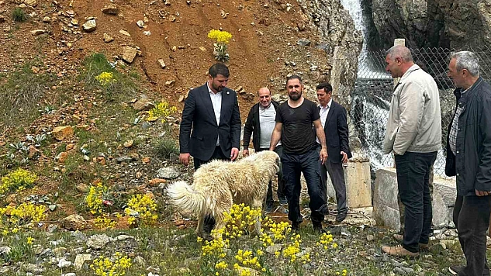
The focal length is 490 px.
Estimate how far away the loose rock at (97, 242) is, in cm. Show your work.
Opposite edges: (86, 243), (110, 241)
Real span ≈ 25.8 cm
Apparent span = √((110 − 86)² + (243 − 241)²) = 24 px
Distance from the camera = focal length × real span / apparent span = 490 × 25.8 / 24 = 526.8 cm
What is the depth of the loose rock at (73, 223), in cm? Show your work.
Opposite edges: (60, 223), (86, 222)
Real span ≈ 37.9 cm
Apparent span = √((86 − 60)² + (223 − 222)²) = 26 px
Distance from the camera = focal length × real span / apparent span = 490 × 37.9 / 26 = 714.3 cm
